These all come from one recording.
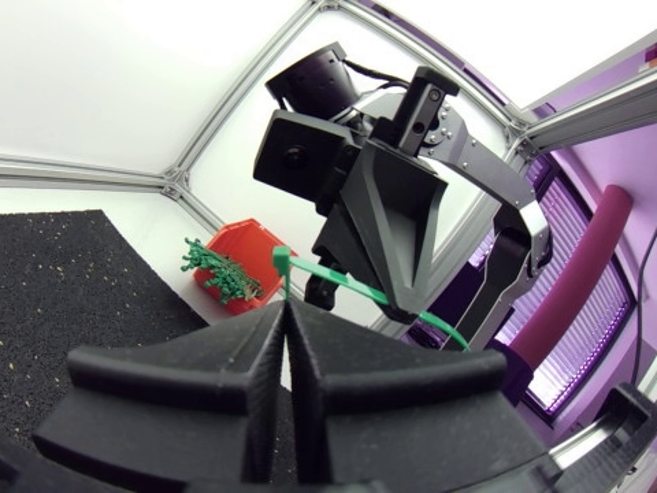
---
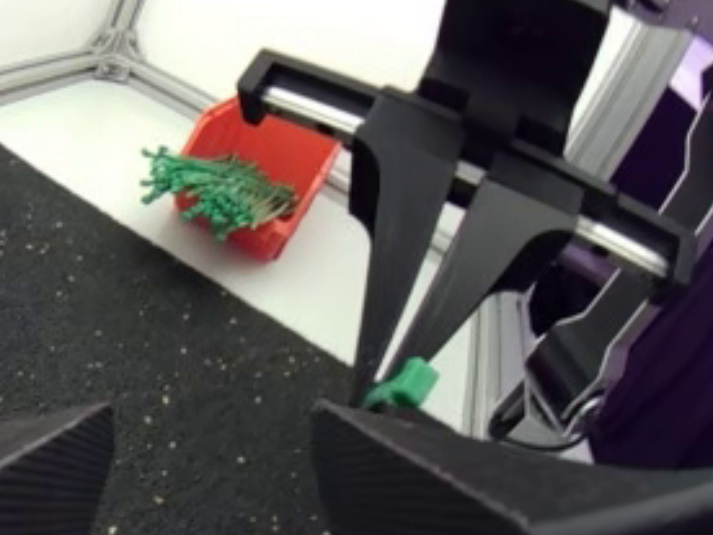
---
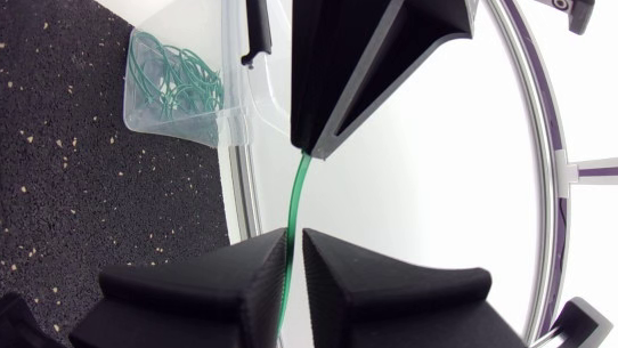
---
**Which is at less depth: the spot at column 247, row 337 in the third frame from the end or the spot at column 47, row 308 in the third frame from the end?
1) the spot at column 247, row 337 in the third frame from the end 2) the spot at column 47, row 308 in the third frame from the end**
1

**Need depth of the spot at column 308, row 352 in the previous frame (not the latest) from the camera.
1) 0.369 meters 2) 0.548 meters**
2

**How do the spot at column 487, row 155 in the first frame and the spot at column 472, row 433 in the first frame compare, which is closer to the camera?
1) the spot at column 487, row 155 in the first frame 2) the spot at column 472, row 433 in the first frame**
2

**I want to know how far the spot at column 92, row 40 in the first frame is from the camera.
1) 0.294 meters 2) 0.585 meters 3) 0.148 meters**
1

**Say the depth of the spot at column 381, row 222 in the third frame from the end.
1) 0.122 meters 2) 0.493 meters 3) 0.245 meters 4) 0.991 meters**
1

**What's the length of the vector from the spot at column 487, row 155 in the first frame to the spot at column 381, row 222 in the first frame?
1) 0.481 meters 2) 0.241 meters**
2

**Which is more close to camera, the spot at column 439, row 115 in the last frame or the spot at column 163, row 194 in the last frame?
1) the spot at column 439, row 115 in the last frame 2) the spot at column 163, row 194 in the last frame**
2

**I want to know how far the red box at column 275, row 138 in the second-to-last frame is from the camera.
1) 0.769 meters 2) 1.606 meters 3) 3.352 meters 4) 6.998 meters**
1

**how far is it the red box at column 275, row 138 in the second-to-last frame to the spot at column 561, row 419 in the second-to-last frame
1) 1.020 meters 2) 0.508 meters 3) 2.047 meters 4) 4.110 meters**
2

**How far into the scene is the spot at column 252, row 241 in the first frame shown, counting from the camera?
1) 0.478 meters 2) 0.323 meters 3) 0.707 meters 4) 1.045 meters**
3

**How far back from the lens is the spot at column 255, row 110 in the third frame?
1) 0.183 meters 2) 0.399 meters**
1

